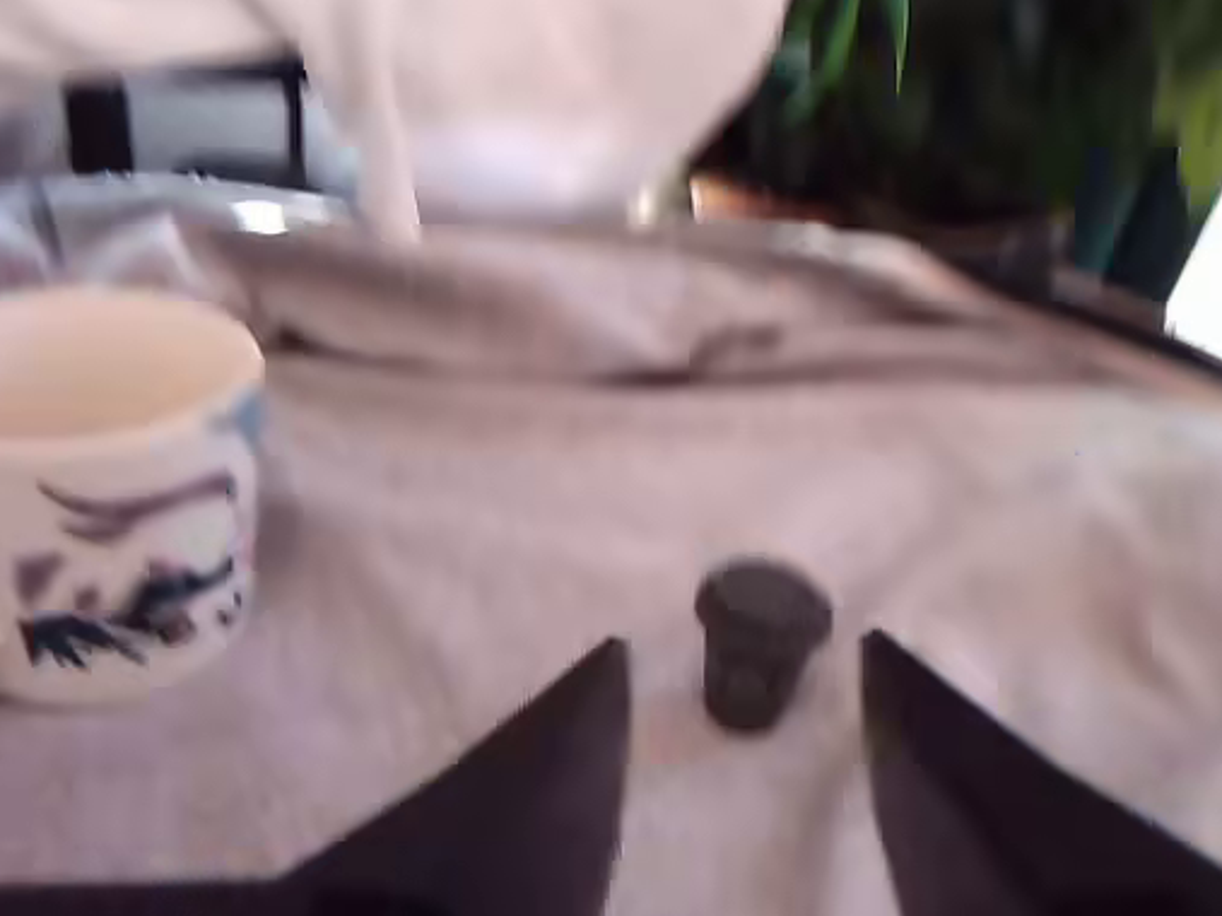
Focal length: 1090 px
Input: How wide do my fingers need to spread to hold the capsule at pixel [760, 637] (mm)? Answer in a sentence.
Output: The true width of the capsule at pixel [760, 637] is 30 millimeters.
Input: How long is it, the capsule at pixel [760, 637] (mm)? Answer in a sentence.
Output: Taking its longest dimension, the capsule at pixel [760, 637] measures about 45 millimeters.
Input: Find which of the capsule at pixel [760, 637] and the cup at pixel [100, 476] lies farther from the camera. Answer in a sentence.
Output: For the capsule at pixel [760, 637] versus the cup at pixel [100, 476], the deeper object is the capsule.
